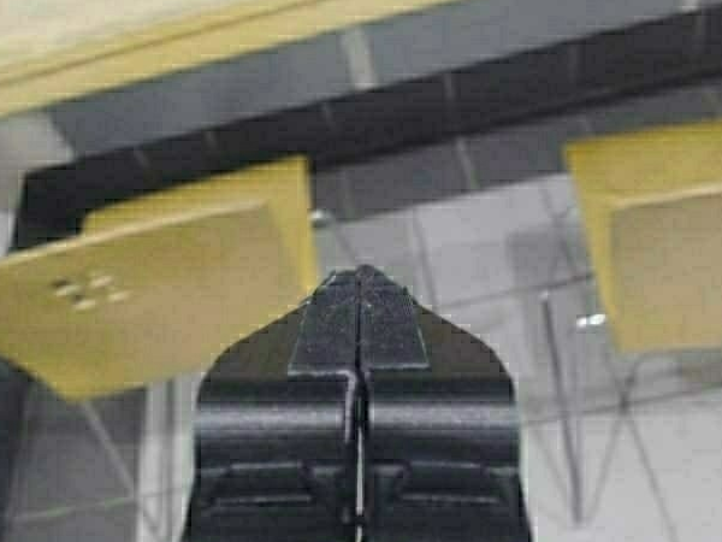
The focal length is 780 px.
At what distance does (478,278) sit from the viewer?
151.4 centimetres

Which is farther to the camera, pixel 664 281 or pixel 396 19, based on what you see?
pixel 396 19

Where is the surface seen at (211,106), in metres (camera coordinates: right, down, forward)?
(-0.320, -0.352, 1.678)

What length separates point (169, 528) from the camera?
1405 millimetres

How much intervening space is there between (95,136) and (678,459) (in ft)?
4.365

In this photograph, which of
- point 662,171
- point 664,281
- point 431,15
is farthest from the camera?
point 431,15

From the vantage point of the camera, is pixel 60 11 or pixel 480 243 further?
pixel 480 243

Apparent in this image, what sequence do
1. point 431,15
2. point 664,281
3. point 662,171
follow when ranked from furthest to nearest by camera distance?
point 431,15
point 662,171
point 664,281

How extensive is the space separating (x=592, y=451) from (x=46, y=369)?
85.2 centimetres

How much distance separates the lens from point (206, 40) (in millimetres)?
1087

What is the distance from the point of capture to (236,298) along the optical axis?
0.854 meters

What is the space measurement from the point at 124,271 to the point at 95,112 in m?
1.024

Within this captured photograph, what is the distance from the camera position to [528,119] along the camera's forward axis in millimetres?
1735

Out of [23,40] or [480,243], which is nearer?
[23,40]

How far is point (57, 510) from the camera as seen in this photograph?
4.804 ft

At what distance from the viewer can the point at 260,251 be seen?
0.803 m

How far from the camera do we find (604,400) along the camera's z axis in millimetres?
1337

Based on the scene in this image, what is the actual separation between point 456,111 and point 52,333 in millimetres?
1107

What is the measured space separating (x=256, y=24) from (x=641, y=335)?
651 mm

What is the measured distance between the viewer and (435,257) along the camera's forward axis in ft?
5.152

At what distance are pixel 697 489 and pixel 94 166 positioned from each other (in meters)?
1.395

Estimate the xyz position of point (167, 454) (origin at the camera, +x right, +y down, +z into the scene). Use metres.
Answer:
(-0.360, 0.343, 1.484)

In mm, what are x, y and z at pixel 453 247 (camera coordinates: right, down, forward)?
(186, -47, 1575)
